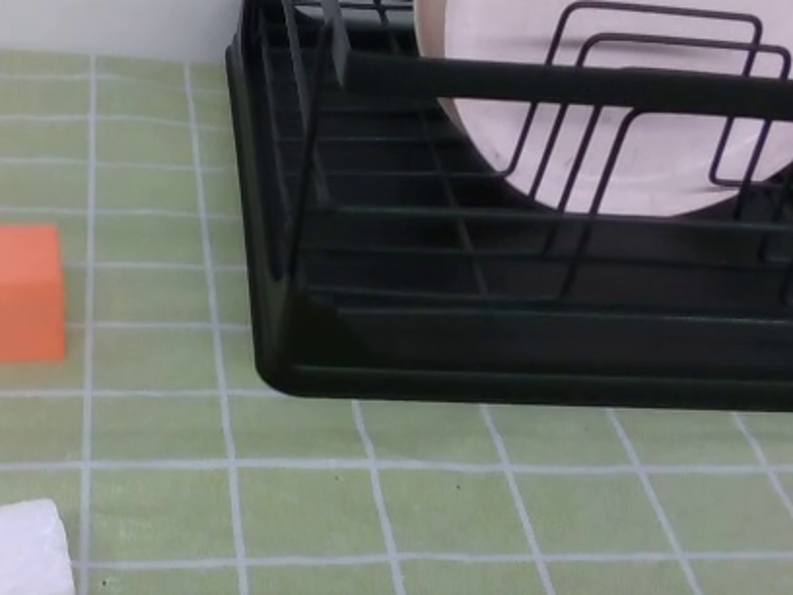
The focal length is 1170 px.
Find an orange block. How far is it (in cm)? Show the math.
Pixel: (10, 280)
Endpoints: (7, 227), (14, 362)
Span in the image = sqrt((14 - 7)^2 + (362 - 227)^2) = 135 px
Physical span ≈ 5.0 cm
Distance = focal length * physical span / span in the image = 1170 * 5.0 / 135 = 43.3 cm
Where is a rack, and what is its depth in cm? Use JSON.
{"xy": [391, 315], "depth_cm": 41.5}
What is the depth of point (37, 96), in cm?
60.0
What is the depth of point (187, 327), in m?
0.458
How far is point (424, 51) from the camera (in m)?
0.488
